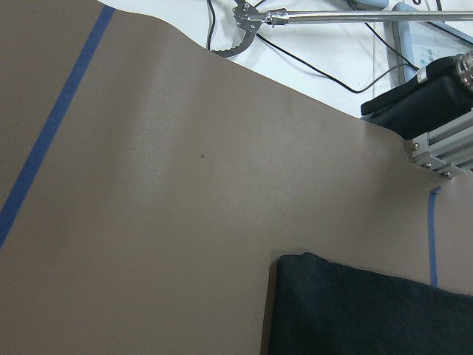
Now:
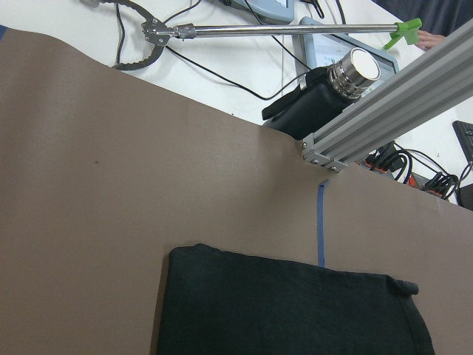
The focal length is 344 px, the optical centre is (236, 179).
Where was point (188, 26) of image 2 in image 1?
[280, 11]
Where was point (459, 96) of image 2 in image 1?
out of view
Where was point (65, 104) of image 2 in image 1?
[171, 92]
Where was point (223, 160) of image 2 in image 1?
[329, 159]
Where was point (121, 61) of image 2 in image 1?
[212, 48]
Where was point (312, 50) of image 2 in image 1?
[408, 40]
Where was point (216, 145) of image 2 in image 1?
[322, 142]
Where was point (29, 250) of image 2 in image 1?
[138, 249]
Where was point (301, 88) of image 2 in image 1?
[419, 81]
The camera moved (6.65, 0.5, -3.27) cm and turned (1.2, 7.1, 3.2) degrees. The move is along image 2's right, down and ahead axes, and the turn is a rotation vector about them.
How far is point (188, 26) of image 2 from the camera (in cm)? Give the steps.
Match in image 1: (280, 11)
Lens distortion: small
With the camera's turn undone = (280, 11) rotated by (-1.2, -7.1, -3.2) degrees = (228, 20)
Parallax in x = 228 - 188 = 40 px
Pixels from centre = 228 - 236 = -8 px
Depth = (focal length · move right - pixels from centre · move ahead) / parallax = (344 · 6.65 - (-8) · (-3.27)) / 40 = (2287.6 - 26.16) / 40 = 2261.44 / 40 = 56.5 cm
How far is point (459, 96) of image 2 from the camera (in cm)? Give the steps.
Match in image 1: out of view, so can't triangulate
Estimated depth ≈ 33.4 cm
